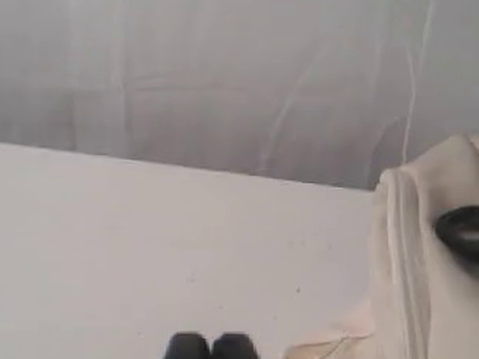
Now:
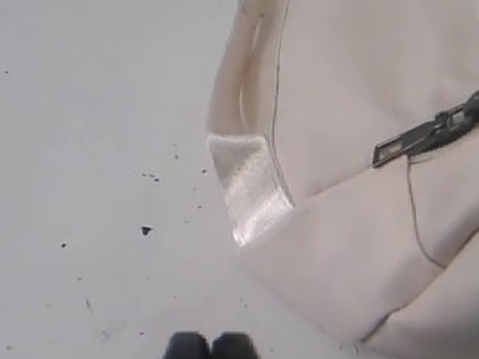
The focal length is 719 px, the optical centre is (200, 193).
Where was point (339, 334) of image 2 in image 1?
out of view
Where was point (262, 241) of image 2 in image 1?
out of view
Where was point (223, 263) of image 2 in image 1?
out of view
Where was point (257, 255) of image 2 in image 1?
out of view
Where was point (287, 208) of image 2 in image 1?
out of view
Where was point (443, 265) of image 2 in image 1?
out of view
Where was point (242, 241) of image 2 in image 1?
out of view
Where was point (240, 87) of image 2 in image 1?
out of view
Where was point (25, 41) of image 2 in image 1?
out of view
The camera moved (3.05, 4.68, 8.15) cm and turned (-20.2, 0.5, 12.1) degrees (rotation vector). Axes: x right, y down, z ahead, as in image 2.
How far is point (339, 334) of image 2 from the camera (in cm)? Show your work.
Same point in image 1: out of view, so can't triangulate
Depth by eye: about 23.8 cm
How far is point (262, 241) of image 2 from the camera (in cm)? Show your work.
Same point in image 1: out of view, so can't triangulate
Depth by eye: about 26.1 cm
